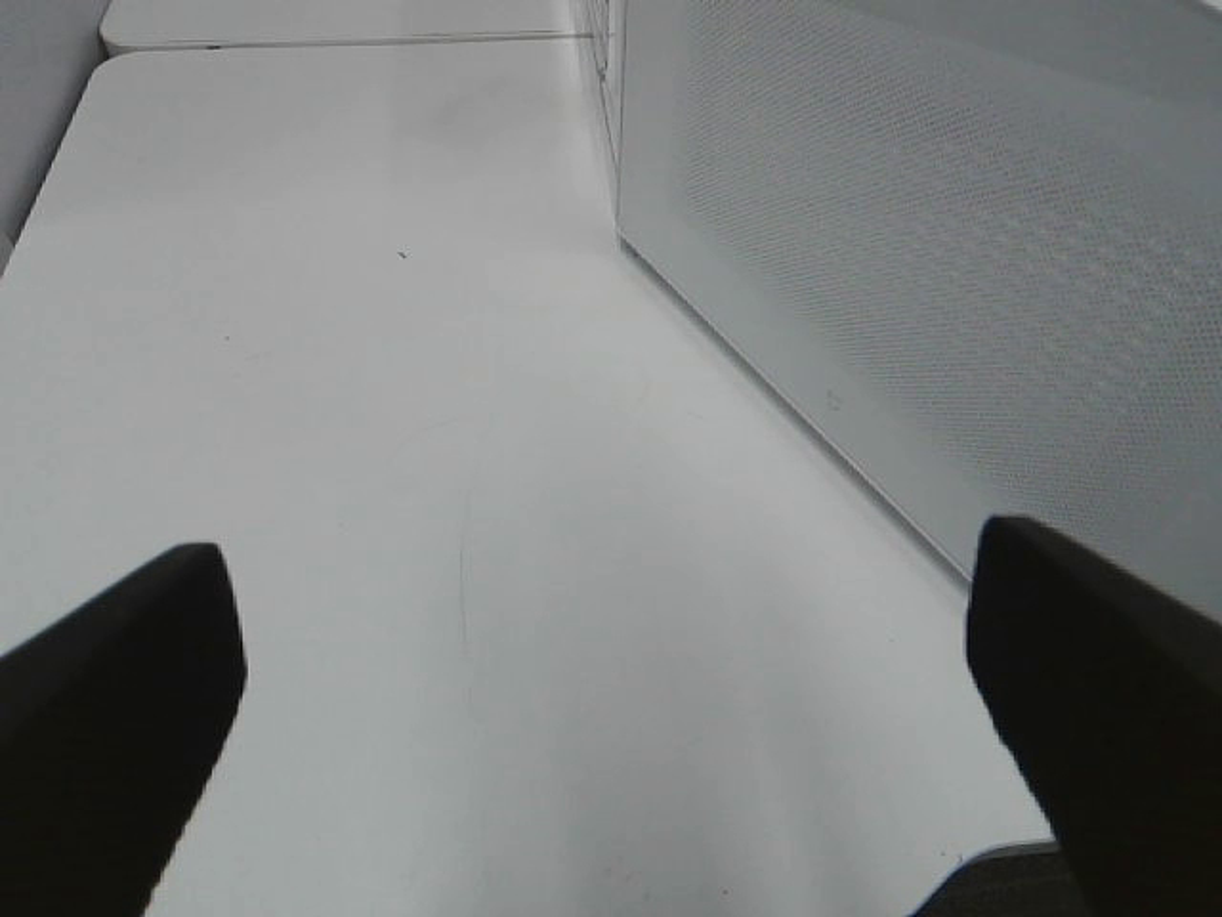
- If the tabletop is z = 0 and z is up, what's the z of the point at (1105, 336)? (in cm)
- It's 15.6 cm up.
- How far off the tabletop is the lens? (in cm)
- The camera is at 36.0 cm.
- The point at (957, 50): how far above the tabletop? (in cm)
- It's 20.9 cm up.
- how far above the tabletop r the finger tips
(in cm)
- The drop is 24.7 cm.
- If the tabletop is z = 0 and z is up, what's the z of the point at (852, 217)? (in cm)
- It's 13.1 cm up.
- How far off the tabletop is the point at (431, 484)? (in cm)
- It's 0.0 cm up.
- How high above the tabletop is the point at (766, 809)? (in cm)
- Its height is 0.0 cm.
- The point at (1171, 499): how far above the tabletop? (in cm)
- Its height is 12.2 cm.
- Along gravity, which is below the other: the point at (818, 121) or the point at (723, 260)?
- It's the point at (723, 260).
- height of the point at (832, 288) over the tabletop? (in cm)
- It's 9.4 cm up.
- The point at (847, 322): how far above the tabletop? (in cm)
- It's 8.5 cm up.
